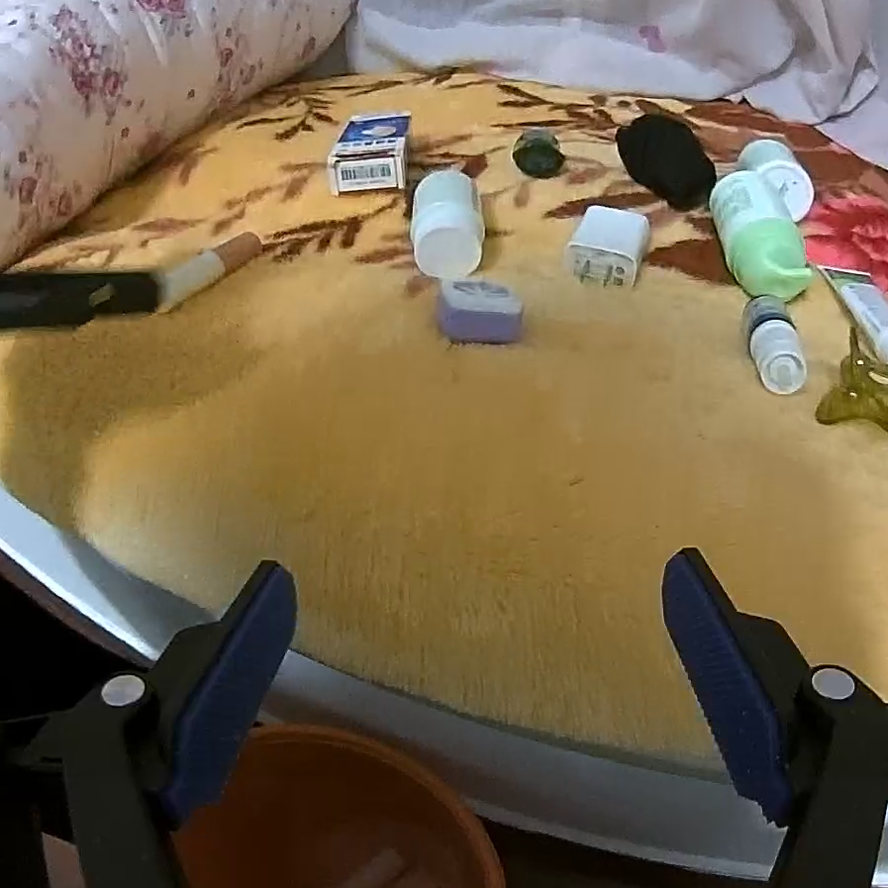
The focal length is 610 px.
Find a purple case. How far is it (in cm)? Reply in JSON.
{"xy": [480, 312], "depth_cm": 23.2}
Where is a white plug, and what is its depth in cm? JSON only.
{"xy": [609, 247], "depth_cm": 31.1}
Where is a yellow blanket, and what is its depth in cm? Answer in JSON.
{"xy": [574, 498], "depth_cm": 17.6}
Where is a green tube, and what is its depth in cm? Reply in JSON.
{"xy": [757, 233], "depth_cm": 29.4}
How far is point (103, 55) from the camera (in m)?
0.362
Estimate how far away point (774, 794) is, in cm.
6.1
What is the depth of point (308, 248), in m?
0.350
